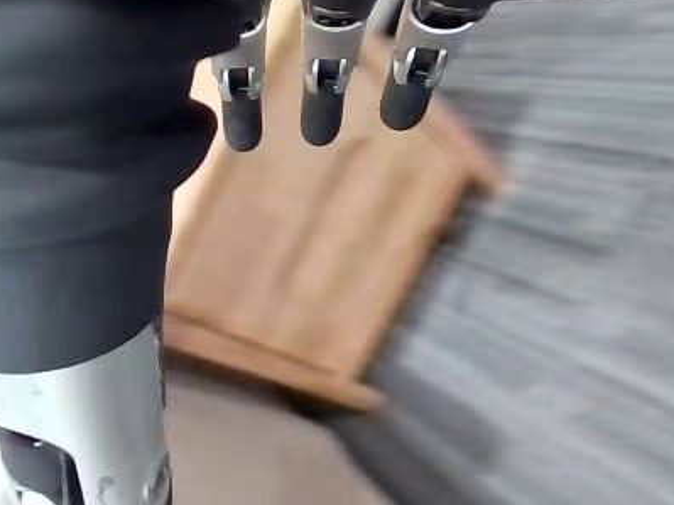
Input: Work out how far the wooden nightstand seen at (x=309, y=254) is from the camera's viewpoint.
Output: 661 mm.
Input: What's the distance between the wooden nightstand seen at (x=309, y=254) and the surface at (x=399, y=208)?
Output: 147 mm.
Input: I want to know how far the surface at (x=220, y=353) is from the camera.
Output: 608 mm.
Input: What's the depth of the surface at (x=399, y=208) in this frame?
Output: 724 mm.
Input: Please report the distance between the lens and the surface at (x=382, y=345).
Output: 753 mm.
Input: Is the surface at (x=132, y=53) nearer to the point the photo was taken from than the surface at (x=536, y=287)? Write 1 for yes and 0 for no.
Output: 1
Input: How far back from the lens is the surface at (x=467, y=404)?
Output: 666 mm.
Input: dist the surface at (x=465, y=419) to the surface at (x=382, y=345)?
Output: 148 mm.
